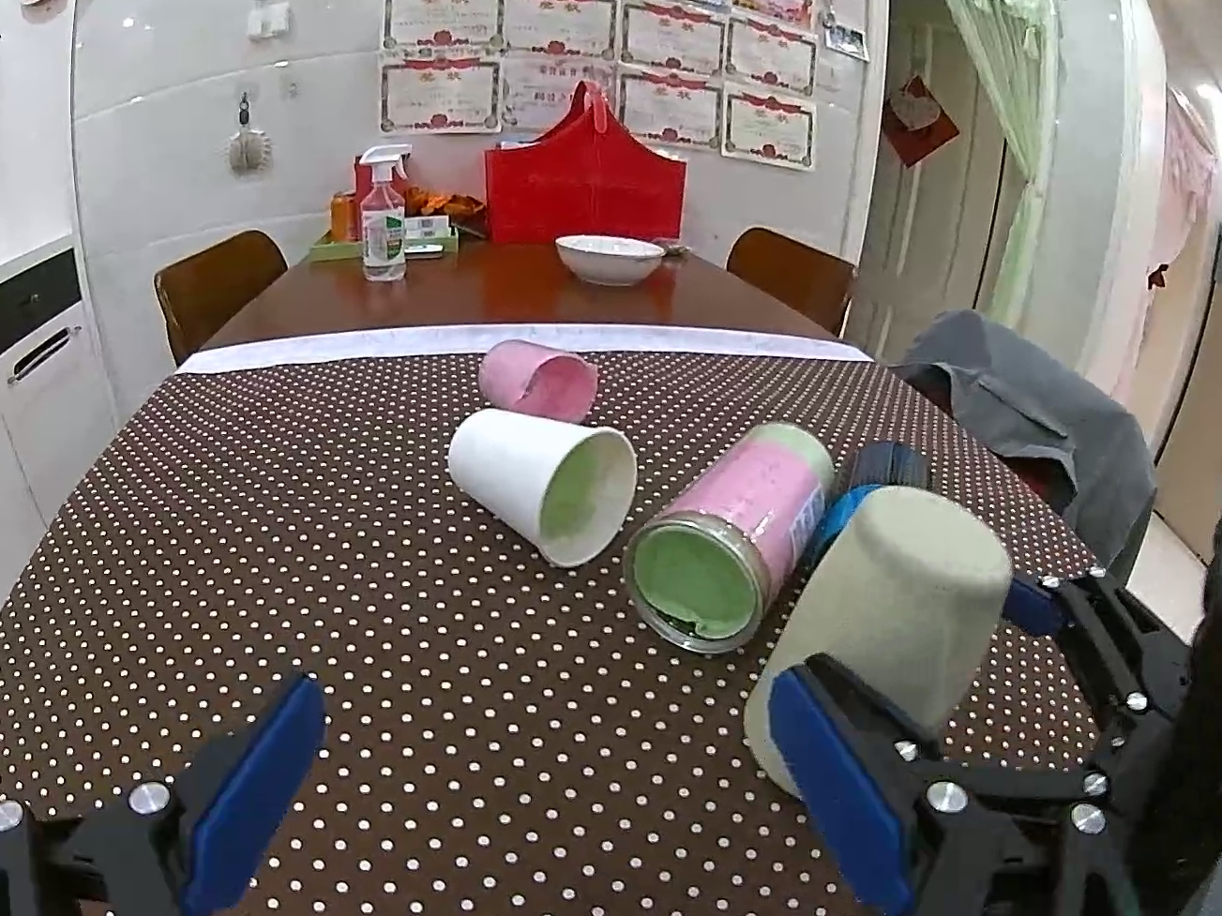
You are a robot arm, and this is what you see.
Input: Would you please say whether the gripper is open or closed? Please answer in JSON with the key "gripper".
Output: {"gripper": "open"}
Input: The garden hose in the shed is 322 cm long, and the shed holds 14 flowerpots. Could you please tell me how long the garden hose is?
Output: The garden hose is 322 cm long.
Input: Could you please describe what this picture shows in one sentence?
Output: A gripper with blue pads reaches over a table with a brown polka-dot cover, where several cups and a pink and green container are lying, with certificates on the wall behind.
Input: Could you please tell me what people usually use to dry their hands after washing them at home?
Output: A hand towel
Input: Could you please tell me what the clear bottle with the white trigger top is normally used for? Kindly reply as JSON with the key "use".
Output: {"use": "spraying liquid"}
Input: Judging by the image, how wide do you think the white cup at pixel 540,490 is?
Output: 6.4 centimeters.
